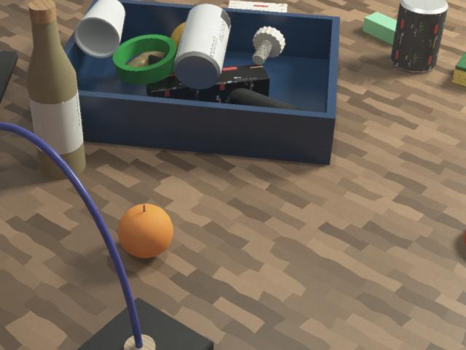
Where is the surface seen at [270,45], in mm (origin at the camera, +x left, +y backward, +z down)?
(-57, -1195, -197)

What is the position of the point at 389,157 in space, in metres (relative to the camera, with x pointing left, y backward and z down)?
(-0.214, -1.074, -0.023)

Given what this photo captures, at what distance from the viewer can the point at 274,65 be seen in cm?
126.4

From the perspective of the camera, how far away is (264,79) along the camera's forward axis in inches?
45.53

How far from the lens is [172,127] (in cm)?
105.3

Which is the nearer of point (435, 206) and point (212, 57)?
point (435, 206)

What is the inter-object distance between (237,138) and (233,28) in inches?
11.48

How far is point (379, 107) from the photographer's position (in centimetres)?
117.6

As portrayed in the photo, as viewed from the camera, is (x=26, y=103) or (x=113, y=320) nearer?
(x=113, y=320)

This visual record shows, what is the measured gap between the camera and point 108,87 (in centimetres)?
119.7

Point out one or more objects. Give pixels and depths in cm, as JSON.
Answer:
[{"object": "bolt", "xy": [267, 44], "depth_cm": 119.1}]

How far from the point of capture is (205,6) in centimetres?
113.3

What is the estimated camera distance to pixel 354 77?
49.03 inches

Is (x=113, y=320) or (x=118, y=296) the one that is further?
(x=118, y=296)

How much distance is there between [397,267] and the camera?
90.2 centimetres

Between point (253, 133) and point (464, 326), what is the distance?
0.371m

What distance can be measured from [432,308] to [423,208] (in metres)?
0.174

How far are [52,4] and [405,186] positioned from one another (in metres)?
0.499
